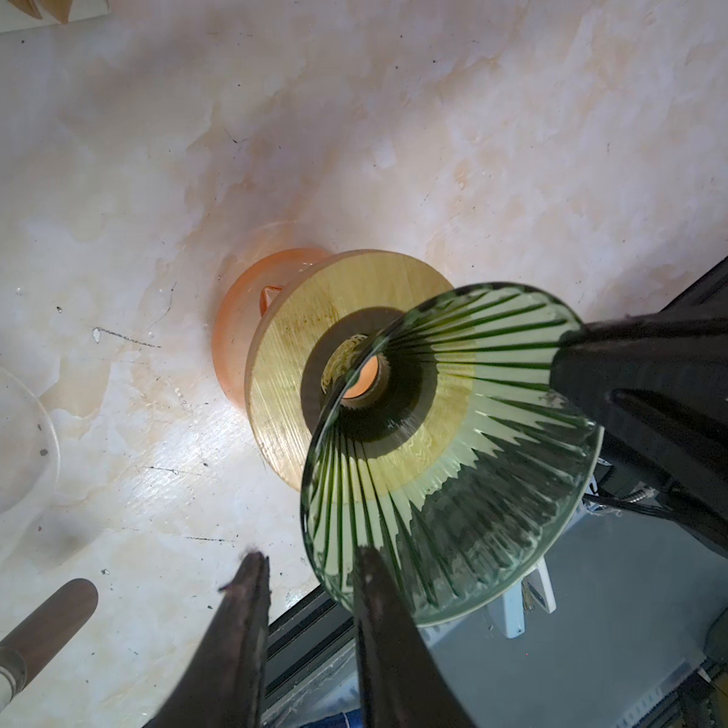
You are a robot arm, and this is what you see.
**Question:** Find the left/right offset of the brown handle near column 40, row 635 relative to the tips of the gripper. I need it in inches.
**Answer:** 4.6 inches left to line up with the brown handle near column 40, row 635.

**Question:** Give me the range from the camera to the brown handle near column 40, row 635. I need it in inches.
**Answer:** About 7.1 inches.

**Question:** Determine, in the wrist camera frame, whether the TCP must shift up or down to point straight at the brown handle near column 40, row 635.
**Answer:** Down.

